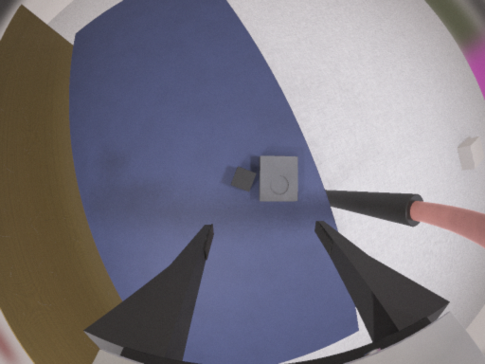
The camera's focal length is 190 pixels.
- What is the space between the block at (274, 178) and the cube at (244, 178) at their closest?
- about 0.7 cm
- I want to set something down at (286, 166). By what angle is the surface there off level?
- about 0 deg
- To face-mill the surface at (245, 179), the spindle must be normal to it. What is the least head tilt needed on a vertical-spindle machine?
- about 0 deg
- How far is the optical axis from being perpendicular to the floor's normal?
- about 88 deg
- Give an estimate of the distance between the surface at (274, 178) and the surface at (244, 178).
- about 5.9 cm
